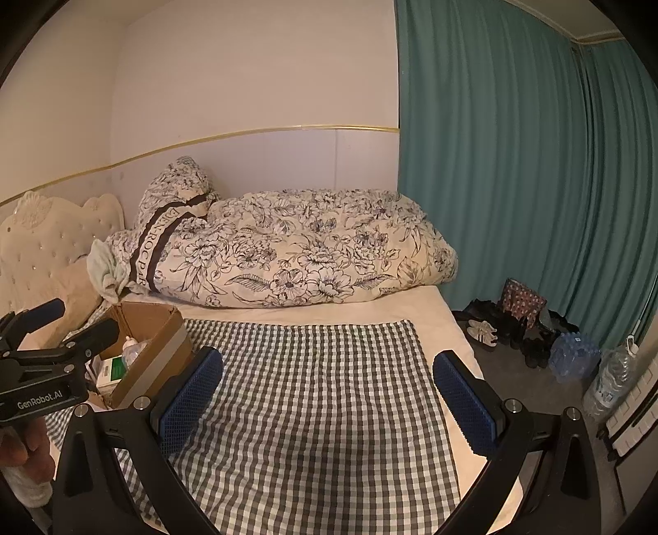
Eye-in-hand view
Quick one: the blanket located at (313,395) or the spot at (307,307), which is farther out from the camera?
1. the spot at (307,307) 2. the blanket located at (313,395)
1
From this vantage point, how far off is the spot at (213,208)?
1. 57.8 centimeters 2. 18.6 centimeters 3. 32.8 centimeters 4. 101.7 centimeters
4
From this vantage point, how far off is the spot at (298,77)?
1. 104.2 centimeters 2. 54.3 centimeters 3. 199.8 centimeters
1
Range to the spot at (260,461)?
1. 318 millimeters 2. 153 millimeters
1
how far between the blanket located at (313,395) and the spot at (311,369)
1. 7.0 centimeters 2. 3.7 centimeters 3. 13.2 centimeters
1
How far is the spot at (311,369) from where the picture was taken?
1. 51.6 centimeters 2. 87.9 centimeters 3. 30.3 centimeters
1
